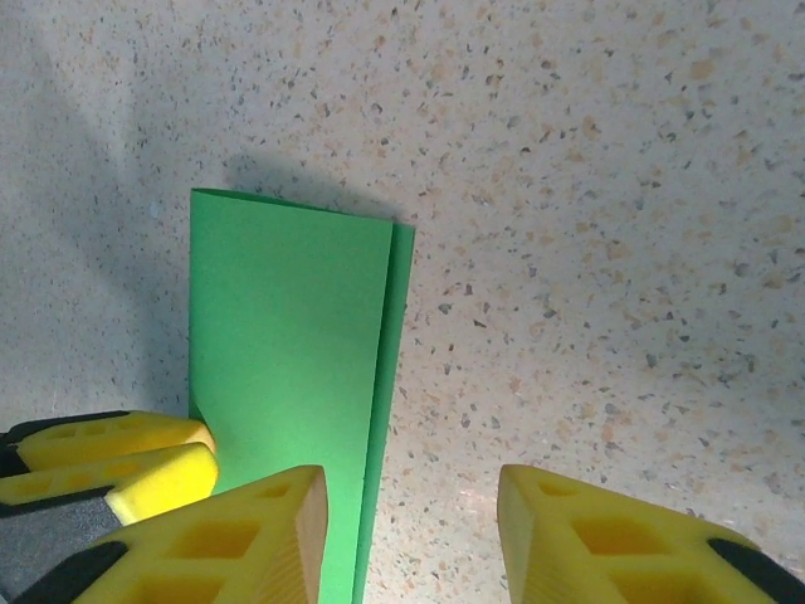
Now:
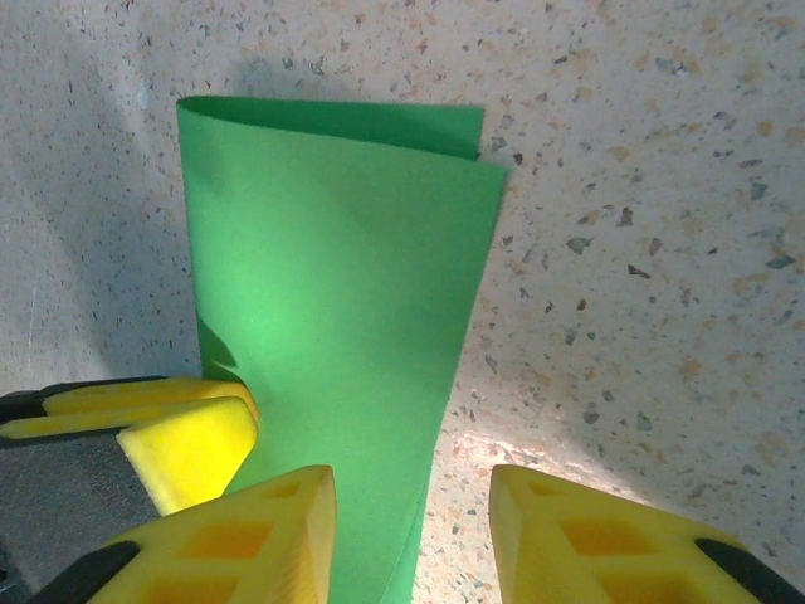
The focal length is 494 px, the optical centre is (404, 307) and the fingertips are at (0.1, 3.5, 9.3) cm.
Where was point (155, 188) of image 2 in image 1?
[163, 276]
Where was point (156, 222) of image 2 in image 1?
[164, 302]
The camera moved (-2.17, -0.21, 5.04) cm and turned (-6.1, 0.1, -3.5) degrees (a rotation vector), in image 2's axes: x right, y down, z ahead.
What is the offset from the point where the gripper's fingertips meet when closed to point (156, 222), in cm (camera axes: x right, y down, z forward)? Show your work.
Same point in image 1: (164, 302)
Lens distortion: small, but the shift is too small to rely on once the turn is undone
Estimated depth ≈ 19.0 cm
Right of the camera = (x - centre x) · depth / focal length = (156 - 404) · 19.0 / 494 = -9.5 cm
Down from the camera = (y - centre y) · depth / focal length = (222 - 307) · 19.0 / 494 = -3.3 cm
From the fingertips = (right, down, depth) - fingertips = (-9.5, -3.3, 19.0) - (0.1, 3.5, 9.3) = (-9.6, -6.8, 9.7) cm
Is that point where the fingertips would close? no
